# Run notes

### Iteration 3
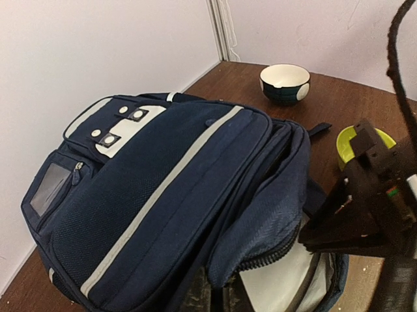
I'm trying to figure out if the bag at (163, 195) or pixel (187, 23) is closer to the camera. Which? bag at (163, 195)
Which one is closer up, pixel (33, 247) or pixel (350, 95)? pixel (33, 247)
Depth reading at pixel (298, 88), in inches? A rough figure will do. 16

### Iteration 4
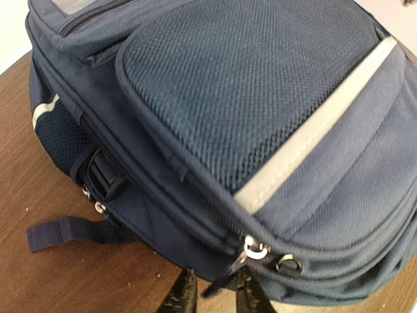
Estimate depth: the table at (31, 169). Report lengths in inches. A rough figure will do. 7
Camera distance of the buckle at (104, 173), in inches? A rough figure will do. 5
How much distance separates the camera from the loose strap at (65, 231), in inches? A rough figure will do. 6
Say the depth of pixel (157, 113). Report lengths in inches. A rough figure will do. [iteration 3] 12
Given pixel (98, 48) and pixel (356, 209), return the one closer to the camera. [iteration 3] pixel (356, 209)
